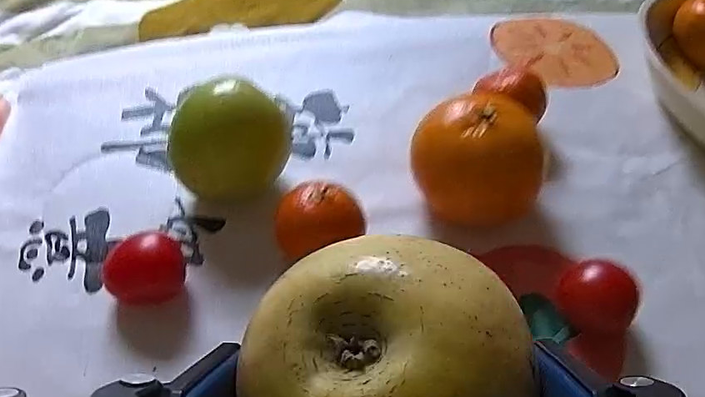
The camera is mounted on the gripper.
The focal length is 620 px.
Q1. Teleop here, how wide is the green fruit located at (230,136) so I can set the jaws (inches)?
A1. Approx. 2 inches.

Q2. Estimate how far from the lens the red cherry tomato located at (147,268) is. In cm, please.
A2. Approx. 23 centimeters.

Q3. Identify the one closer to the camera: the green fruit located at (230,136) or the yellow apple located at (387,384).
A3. The yellow apple.

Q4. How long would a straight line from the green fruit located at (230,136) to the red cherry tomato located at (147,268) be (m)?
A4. Approx. 0.07 meters.

